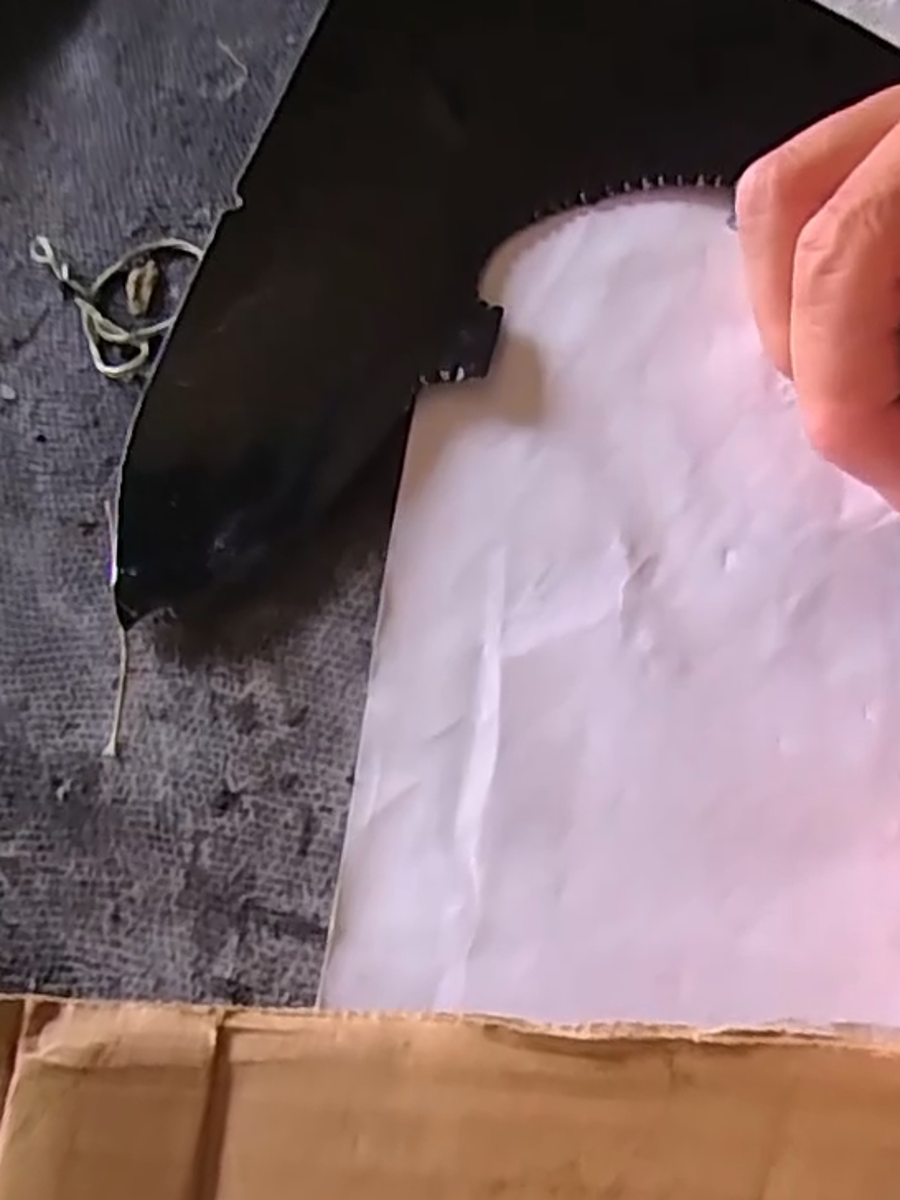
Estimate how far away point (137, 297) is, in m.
0.20
